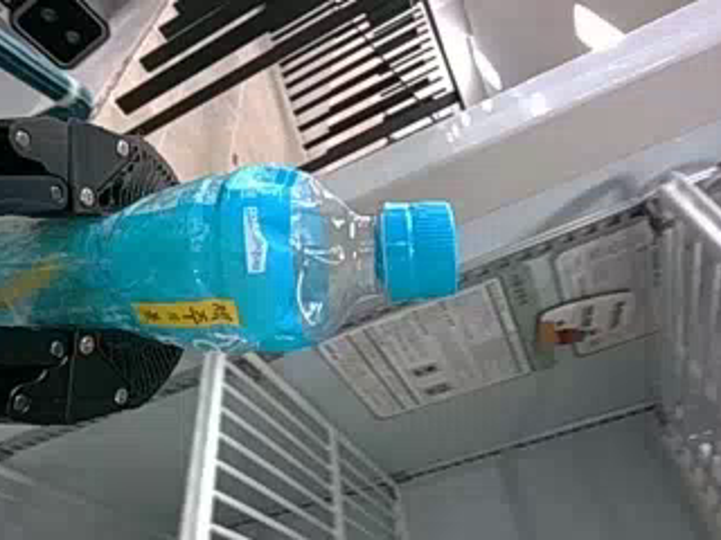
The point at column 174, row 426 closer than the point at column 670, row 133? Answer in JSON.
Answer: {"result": false}
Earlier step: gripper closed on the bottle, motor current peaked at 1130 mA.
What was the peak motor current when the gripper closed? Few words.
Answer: 1130 mA
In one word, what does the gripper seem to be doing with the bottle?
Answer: Holding
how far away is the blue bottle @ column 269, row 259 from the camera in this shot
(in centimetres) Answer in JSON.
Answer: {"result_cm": 10.7}
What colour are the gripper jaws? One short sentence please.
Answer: The gripper jaws are black.
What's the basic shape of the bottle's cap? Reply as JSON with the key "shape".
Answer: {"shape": "cylinder"}
